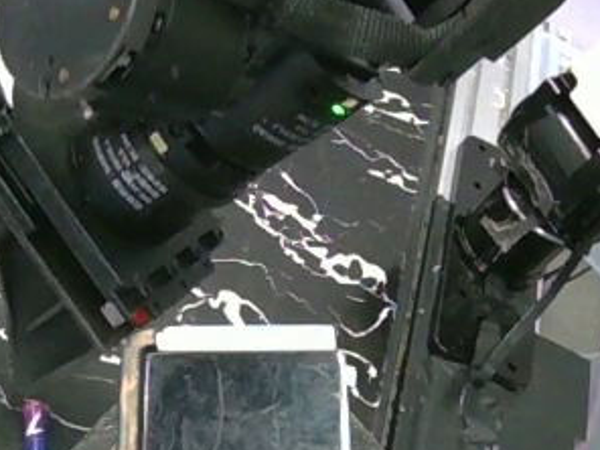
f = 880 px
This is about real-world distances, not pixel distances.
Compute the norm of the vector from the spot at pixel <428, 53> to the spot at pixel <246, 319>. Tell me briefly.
My estimate is 27 centimetres.

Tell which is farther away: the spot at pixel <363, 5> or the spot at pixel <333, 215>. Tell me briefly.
The spot at pixel <333, 215> is more distant.

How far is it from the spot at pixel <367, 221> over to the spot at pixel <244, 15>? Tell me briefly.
That's roughly 36 centimetres.

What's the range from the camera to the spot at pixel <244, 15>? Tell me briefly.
24 centimetres from the camera.

